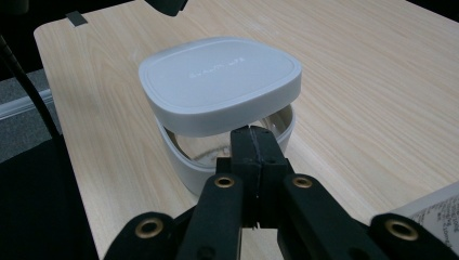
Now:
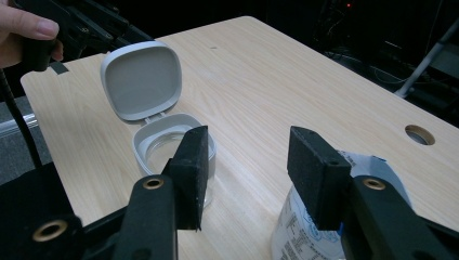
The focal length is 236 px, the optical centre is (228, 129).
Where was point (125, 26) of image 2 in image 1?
out of view
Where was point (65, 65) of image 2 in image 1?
[84, 16]
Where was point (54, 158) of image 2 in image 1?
[63, 126]
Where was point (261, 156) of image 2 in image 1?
[335, 134]
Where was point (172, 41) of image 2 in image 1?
out of view
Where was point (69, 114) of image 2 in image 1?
[85, 72]
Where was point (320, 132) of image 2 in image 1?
[420, 104]
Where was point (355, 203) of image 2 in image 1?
on the gripper
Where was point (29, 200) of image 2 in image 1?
[43, 175]
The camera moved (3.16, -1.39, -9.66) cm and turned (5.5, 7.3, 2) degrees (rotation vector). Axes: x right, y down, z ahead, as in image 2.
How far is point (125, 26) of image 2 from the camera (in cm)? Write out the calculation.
Same point in image 1: out of view, so can't triangulate
Estimated depth ≈ 27.6 cm
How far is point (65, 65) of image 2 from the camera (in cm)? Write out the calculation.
Same point in image 1: (84, 16)
Lens distortion: small
Without the rotation = (84, 16) rotated by (-5.5, -7.3, -2) degrees = (42, 40)
Shift in y = 40 − 65 = -25 px
Pixels from centre = 40 − 129 = -89 px
Depth = (focal length × move down − pixels from centre × move ahead) ÷ shift = (236 × (-1.39) − (-89) × (-9.66)) ÷ (-25) = (-328.04 − 859.74) ÷ (-25) = -1187.78 ÷ (-25) = 47.5 cm
